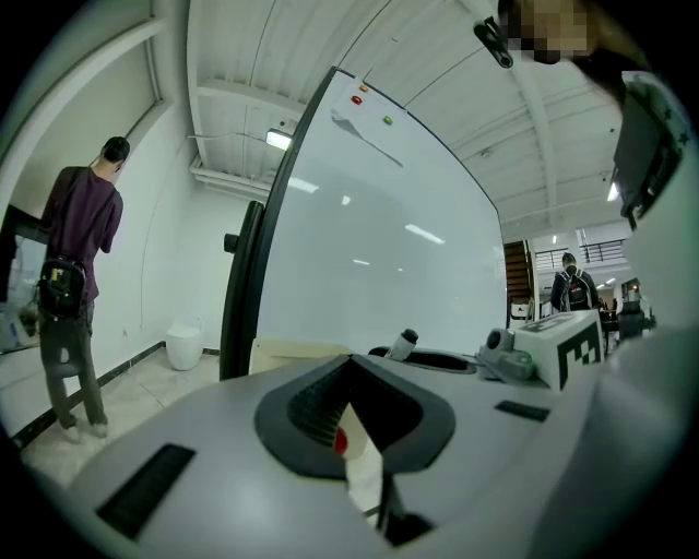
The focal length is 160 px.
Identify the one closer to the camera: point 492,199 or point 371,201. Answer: Closer: point 371,201
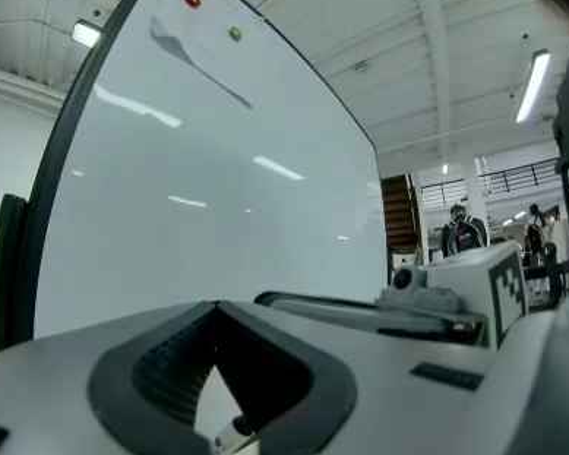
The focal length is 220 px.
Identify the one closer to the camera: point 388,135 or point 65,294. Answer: Closer: point 65,294
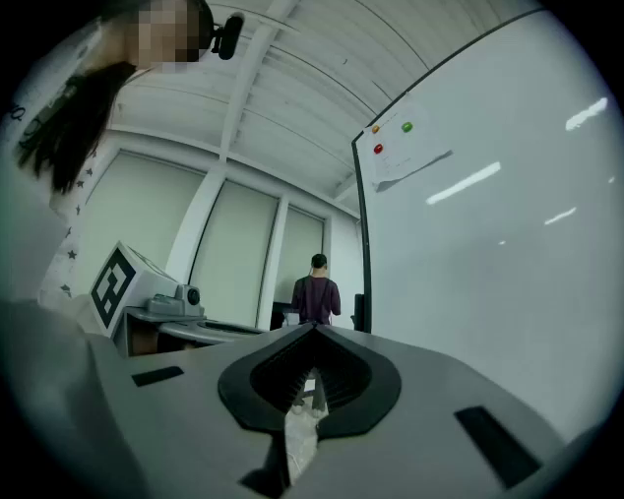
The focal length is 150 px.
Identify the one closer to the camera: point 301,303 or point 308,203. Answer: Closer: point 301,303
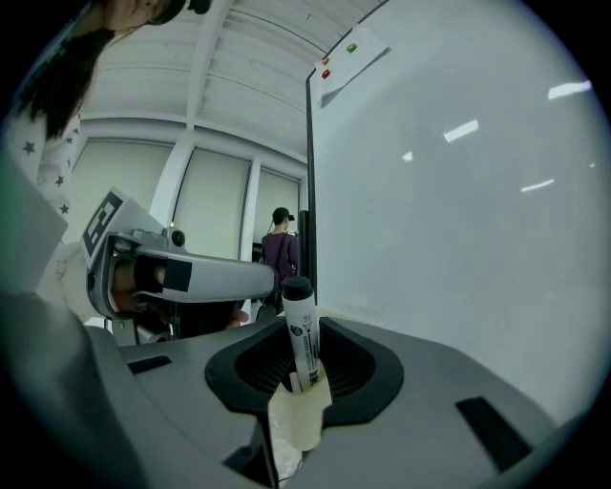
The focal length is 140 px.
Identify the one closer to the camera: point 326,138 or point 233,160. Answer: Closer: point 326,138
